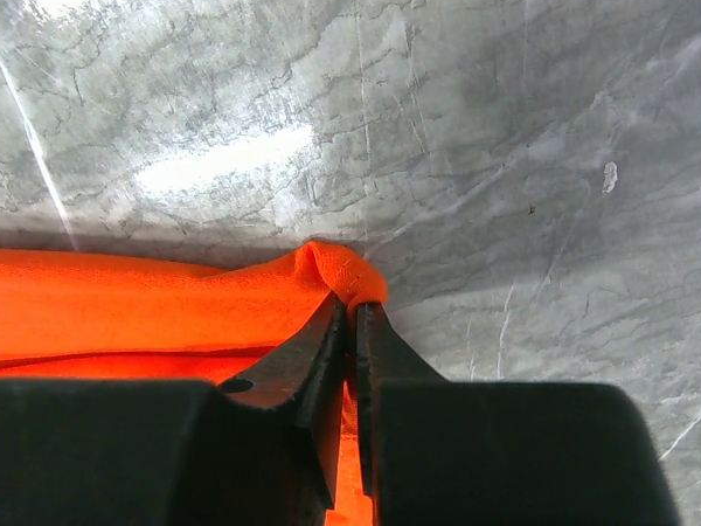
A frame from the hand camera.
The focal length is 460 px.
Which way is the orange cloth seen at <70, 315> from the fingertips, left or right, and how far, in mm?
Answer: 94mm left.
